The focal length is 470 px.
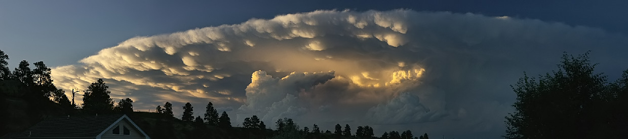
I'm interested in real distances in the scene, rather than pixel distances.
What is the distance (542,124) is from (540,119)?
65cm

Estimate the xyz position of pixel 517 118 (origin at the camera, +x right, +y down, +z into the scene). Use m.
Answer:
(25.92, 6.28, 59.56)

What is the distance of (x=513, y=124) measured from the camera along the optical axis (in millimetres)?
60438

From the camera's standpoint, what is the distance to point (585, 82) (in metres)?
51.2

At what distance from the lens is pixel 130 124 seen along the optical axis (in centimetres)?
6469

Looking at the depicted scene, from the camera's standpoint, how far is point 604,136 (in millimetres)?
45812

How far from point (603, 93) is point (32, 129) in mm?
71888

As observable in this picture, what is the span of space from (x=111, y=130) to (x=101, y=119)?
2.81 meters

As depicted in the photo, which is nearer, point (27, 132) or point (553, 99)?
point (553, 99)

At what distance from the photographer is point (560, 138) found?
5072 centimetres

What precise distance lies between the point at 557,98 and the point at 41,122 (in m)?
66.4

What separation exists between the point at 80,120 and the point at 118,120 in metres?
6.50

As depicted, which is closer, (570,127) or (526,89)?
(570,127)

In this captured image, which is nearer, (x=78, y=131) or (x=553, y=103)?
(x=553, y=103)

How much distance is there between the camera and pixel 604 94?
53.3 meters

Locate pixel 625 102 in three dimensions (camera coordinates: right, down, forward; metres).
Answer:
(31.98, 3.41, 48.12)

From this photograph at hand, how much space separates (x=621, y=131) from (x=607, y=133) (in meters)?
3.08

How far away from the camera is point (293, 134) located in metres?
59.8

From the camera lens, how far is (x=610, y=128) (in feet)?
152

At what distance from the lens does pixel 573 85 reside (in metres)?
51.3

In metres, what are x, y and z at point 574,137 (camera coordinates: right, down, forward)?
(27.97, 7.33, 50.38)
